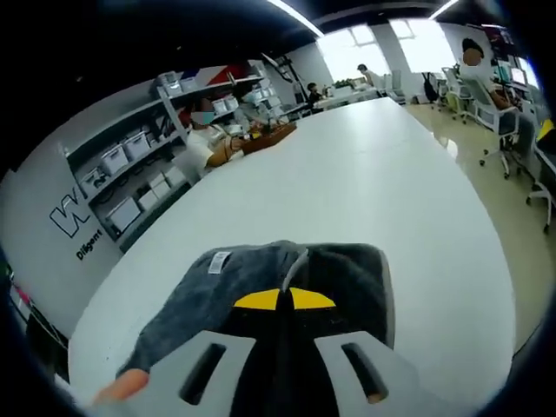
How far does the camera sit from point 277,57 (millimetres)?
4426 mm or so.
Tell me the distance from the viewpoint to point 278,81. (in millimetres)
4732 mm from the camera.
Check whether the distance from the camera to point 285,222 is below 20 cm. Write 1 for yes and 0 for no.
0
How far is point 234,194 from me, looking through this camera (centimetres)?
Somewhere near 57.5 cm.
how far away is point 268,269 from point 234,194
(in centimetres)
About 38.8 cm, straight-line.
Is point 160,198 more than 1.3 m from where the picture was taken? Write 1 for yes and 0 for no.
1
